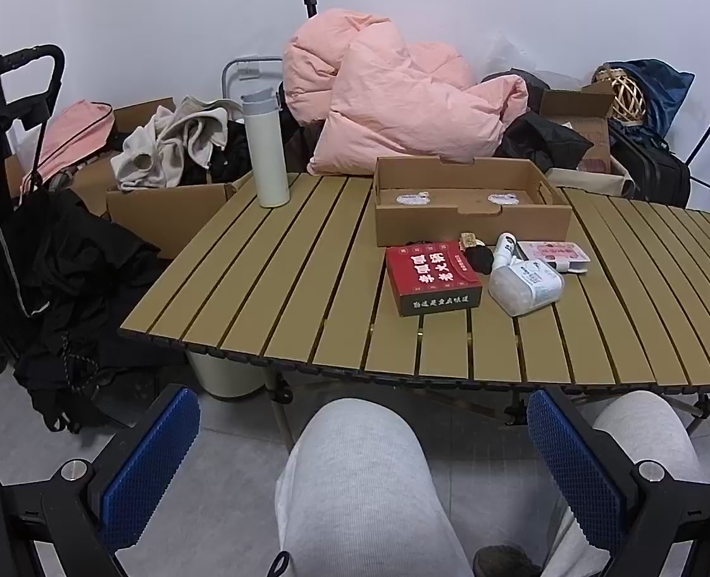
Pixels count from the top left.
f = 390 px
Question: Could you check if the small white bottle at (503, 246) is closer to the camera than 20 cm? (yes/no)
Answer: No.

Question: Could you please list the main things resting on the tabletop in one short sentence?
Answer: On the tabletop are a tall white tumbler, an open cardboard box, a red box with white writing, a clear container with a white label, a small white bottle, a pink and white pack, and a small dark object.

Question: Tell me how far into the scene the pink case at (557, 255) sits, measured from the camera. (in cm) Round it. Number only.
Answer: 52

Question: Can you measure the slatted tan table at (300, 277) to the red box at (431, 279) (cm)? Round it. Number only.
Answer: 19

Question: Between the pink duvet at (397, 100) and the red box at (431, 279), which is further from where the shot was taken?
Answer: pink duvet

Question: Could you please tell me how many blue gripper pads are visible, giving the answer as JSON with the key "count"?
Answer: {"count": 2}

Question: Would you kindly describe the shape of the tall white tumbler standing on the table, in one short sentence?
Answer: It is a tall, upright cylinder.

